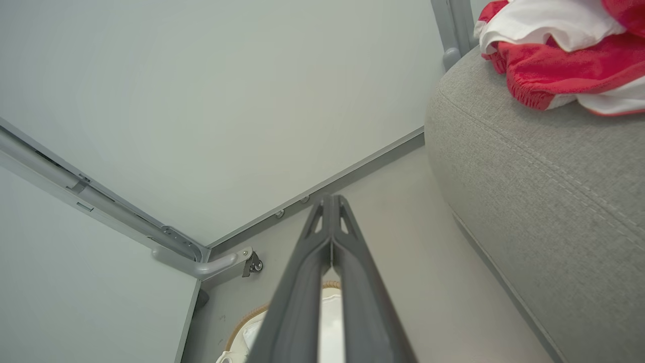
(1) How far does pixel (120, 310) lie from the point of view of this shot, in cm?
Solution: 55.5
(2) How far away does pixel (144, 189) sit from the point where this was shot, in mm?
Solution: 709
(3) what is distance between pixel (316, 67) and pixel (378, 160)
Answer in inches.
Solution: 14.6
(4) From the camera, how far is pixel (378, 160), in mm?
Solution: 810
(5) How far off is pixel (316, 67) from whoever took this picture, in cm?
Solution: 56.4
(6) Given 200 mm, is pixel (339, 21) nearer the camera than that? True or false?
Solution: False.
